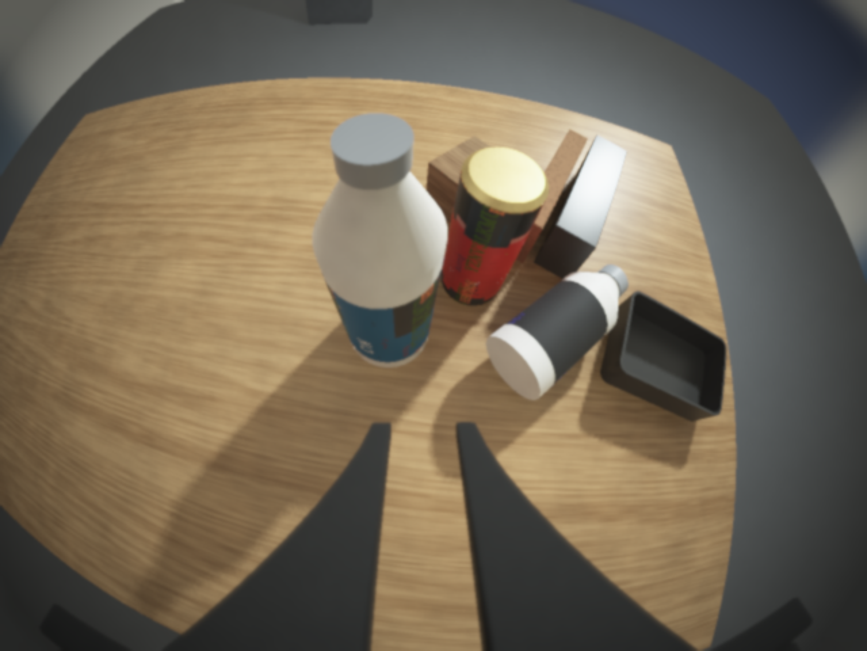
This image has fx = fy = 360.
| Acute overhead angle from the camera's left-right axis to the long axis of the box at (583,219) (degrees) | 60 |
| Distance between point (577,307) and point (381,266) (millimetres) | 163 |
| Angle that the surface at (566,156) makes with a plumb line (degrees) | 90 |
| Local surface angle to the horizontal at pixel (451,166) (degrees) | 0 |
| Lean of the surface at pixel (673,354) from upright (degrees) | 90 |
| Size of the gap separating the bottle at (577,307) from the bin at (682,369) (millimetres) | 5 |
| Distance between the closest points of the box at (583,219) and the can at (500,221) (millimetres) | 39 |
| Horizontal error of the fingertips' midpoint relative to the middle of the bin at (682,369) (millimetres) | 244 |
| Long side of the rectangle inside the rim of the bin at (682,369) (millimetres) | 121 |
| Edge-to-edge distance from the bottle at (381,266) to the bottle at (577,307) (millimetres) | 43 |
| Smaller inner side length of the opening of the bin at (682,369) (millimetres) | 76 |
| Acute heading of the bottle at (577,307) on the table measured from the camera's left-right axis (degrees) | 38 |
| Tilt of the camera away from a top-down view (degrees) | 21 |
